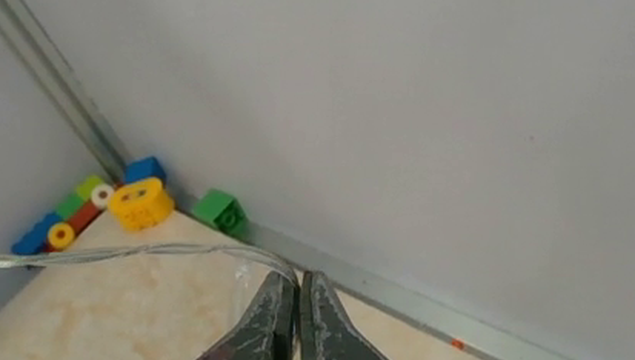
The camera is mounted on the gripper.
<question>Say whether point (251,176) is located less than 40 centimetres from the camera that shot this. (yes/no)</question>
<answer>No</answer>
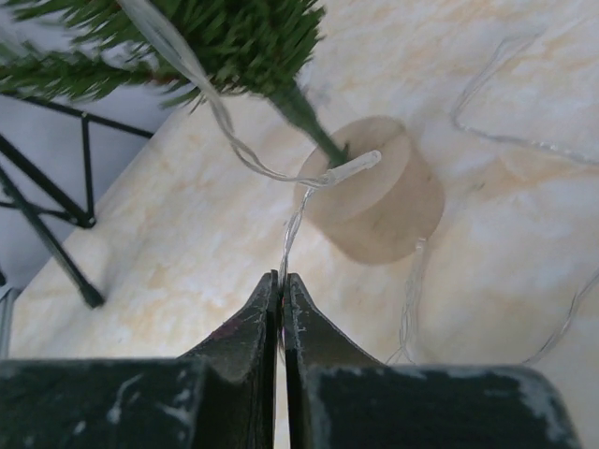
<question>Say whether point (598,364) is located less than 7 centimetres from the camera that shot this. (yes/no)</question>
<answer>No</answer>
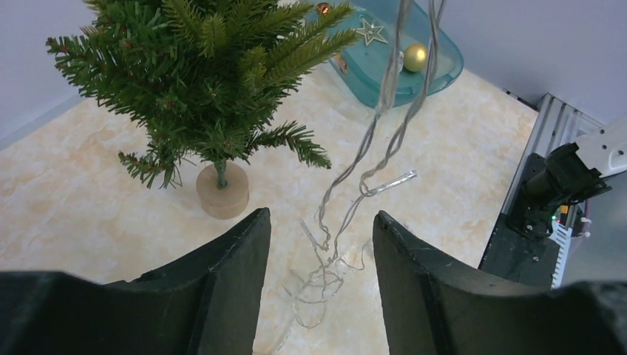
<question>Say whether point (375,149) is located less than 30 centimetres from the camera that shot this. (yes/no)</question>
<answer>No</answer>
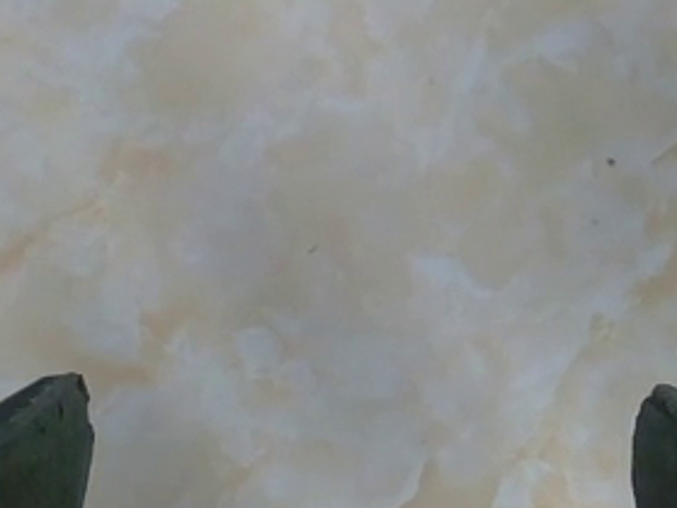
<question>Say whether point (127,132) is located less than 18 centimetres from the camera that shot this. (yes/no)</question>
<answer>No</answer>
